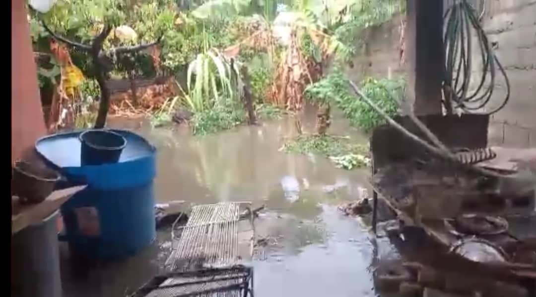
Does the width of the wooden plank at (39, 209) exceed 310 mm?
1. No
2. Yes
1
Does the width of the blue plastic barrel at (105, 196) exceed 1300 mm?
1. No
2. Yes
1
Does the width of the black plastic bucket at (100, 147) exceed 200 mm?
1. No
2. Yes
2
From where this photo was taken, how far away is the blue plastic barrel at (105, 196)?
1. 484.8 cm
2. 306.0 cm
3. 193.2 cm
1
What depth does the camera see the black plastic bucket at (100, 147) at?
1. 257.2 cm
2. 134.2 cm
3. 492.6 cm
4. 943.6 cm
3
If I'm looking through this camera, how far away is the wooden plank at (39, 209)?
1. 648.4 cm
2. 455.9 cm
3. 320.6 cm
2
